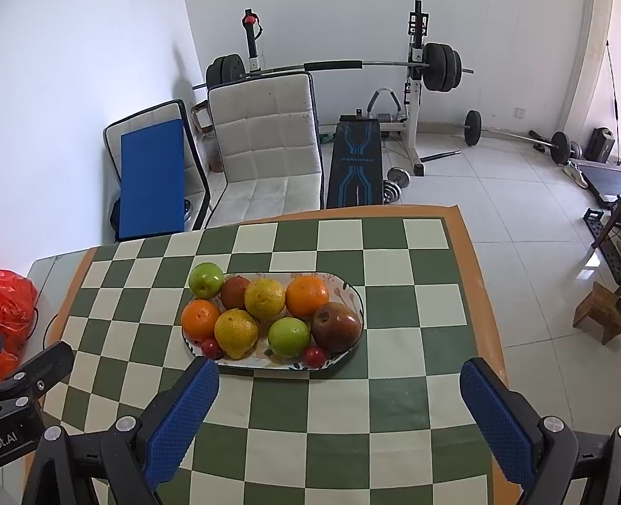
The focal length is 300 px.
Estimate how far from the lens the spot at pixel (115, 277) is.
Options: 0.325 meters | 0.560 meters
0.560 meters
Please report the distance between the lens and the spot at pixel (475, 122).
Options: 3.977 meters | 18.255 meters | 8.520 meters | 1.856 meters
1.856 meters
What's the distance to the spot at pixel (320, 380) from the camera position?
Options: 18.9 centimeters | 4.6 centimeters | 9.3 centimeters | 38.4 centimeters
38.4 centimeters
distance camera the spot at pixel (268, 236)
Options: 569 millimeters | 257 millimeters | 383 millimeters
569 millimeters
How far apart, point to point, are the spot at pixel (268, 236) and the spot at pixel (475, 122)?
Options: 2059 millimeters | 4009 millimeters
2059 millimeters
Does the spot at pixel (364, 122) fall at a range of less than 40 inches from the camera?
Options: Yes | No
No
